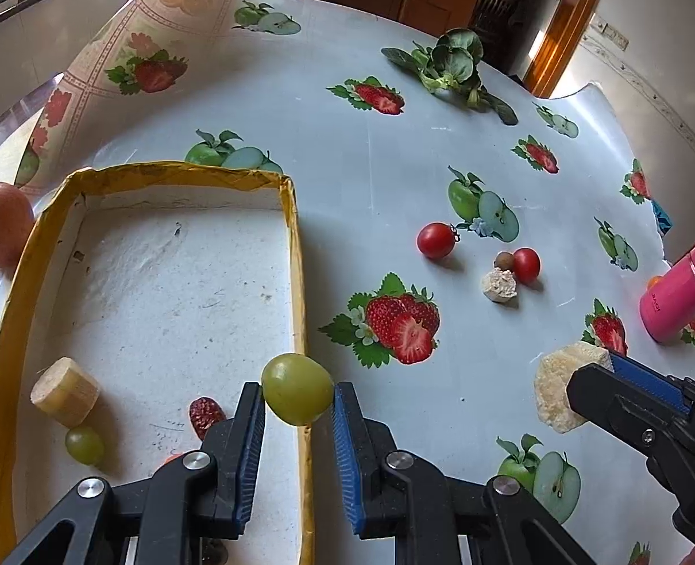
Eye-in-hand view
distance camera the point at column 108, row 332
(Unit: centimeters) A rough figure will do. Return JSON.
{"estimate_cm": 20}
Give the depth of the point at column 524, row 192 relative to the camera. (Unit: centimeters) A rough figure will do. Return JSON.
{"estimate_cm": 39}
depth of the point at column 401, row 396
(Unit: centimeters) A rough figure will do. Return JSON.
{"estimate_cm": 23}
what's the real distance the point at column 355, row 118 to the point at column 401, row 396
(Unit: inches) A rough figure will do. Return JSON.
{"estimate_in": 11}
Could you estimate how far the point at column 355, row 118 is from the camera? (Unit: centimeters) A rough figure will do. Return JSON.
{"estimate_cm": 35}
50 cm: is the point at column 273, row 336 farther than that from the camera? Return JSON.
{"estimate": false}
